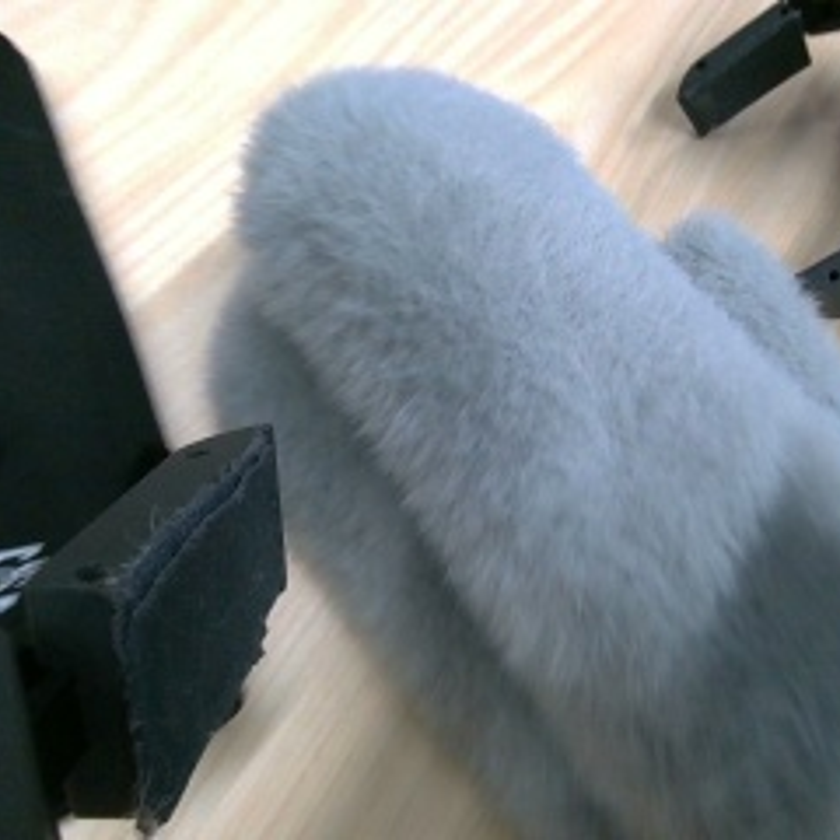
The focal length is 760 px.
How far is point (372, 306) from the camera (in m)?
0.128
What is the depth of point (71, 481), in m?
0.151
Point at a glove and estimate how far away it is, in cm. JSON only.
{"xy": [582, 428], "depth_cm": 12.3}
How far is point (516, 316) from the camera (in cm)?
13.3
